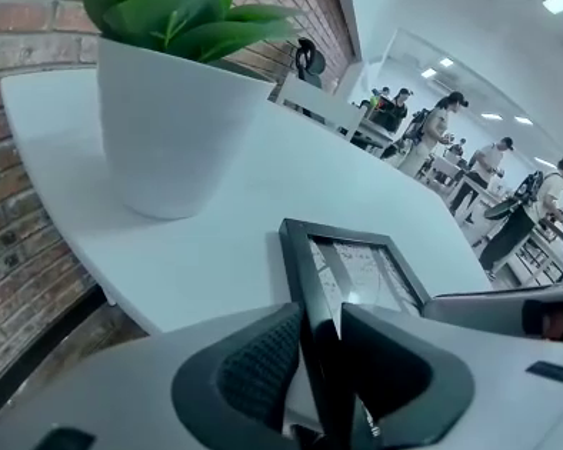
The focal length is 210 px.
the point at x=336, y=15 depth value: 106.3 cm
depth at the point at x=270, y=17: 9.2 cm
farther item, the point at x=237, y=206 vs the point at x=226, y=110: The point at x=237, y=206
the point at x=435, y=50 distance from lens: 182.0 cm
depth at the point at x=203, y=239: 14.2 cm
